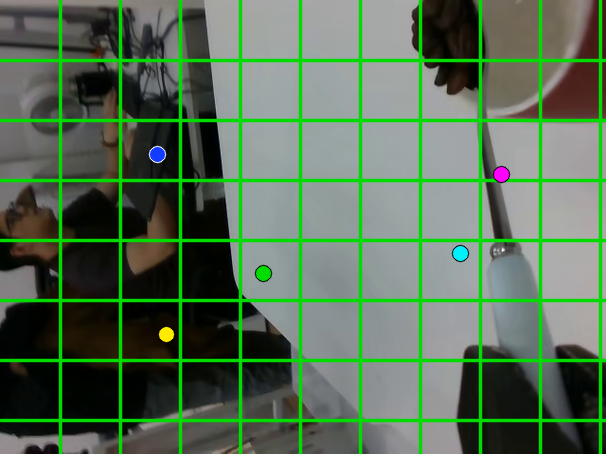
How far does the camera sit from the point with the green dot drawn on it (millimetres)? 738
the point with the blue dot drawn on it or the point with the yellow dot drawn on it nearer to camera point with the blue dot drawn on it
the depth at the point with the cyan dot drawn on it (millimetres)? 371
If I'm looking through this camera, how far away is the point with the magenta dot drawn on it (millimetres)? 326
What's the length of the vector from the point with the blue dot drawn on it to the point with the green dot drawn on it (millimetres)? 612
